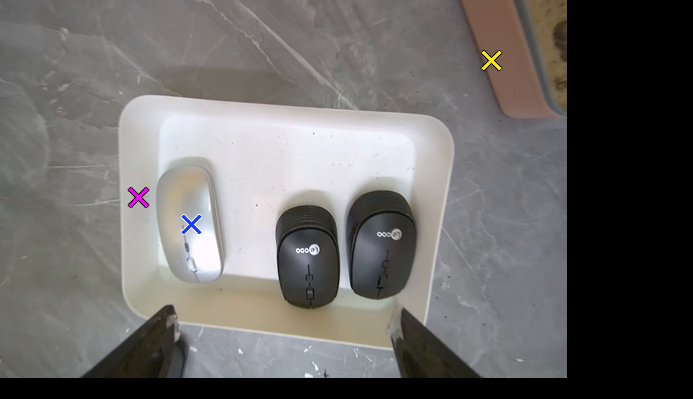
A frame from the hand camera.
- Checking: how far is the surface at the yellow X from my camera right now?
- 18.8 cm
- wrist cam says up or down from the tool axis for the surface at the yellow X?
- up
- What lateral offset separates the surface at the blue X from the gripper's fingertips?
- 8.8 cm to the left
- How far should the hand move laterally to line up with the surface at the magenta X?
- 14.4 cm to the left
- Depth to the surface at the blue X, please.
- 21.6 cm
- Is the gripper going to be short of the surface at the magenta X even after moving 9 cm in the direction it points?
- yes
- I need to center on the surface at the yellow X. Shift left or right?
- right
